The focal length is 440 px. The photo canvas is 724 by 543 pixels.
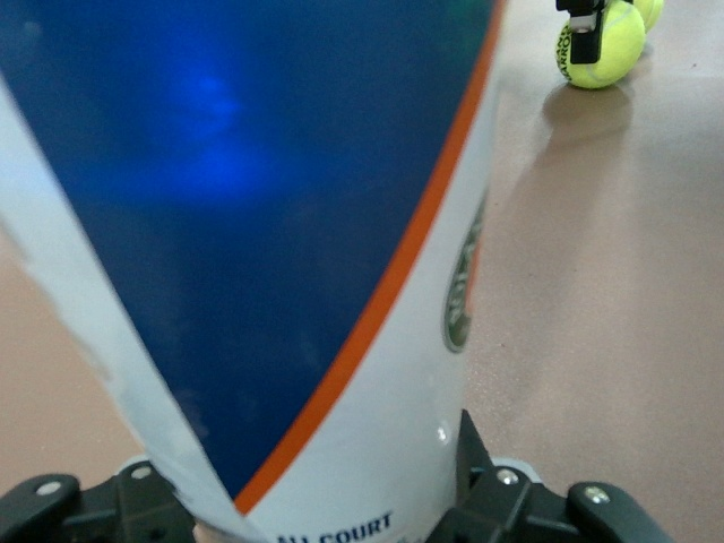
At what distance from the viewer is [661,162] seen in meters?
0.297

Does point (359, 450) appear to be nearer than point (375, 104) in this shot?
No

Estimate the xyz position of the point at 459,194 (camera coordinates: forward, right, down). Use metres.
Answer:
(0.068, 0.015, -0.013)

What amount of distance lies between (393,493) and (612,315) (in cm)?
16.7

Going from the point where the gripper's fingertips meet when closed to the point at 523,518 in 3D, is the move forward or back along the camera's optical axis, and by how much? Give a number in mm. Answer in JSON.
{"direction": "back", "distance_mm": 68}

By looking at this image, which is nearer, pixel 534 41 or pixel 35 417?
pixel 35 417

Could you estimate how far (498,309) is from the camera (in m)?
0.218

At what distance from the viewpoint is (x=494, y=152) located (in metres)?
0.328

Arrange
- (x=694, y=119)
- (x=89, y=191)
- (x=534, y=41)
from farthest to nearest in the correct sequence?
1. (x=534, y=41)
2. (x=694, y=119)
3. (x=89, y=191)

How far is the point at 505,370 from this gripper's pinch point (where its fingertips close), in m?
0.080

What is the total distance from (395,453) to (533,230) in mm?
209

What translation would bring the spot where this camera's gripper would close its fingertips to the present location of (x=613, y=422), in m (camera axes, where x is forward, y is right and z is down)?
(0.007, 0.108, -0.005)

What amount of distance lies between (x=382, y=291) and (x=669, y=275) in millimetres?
219

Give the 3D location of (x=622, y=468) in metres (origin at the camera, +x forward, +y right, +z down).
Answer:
(0.158, 0.094, 0.070)

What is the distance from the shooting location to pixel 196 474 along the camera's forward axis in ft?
0.271

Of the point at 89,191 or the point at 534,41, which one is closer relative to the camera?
the point at 89,191

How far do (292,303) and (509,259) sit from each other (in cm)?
20.2

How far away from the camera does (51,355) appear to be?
22.5cm

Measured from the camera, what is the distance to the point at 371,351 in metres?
0.070

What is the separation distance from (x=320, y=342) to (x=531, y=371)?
0.151 meters

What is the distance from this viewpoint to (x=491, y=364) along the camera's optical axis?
0.642 ft

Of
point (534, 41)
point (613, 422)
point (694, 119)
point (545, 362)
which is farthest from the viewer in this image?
point (534, 41)

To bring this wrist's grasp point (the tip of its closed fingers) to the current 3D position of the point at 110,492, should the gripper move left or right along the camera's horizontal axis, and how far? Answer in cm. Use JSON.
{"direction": "left", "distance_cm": 5.3}

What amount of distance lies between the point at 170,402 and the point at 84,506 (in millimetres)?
58

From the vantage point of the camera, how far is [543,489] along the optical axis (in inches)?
4.45

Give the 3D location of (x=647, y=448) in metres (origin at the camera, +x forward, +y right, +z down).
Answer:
(0.163, 0.106, 0.064)

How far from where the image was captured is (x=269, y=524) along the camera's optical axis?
8.4 cm
